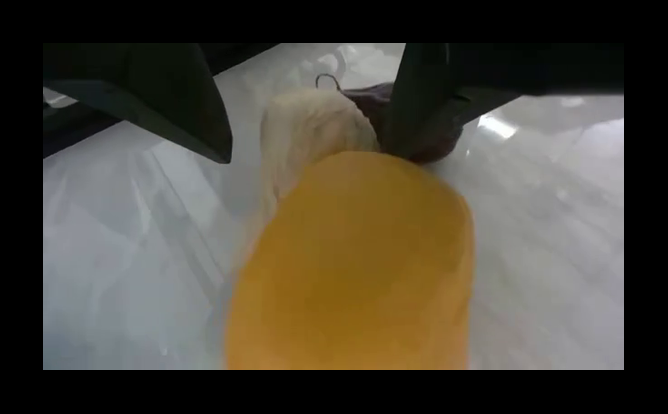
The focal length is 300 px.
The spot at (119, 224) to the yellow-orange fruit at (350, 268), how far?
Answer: 0.11 m
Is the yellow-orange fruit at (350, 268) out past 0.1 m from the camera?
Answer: No
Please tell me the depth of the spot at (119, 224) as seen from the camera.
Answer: 0.12 m
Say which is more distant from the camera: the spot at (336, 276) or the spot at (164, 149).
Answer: The spot at (164, 149)
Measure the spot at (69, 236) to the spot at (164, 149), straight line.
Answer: 0.05 m
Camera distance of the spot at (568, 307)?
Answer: 0.08 m
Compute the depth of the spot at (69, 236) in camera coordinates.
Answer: 0.12 m
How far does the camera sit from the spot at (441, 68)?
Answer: 0.06 m
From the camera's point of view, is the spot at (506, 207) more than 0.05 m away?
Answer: Yes
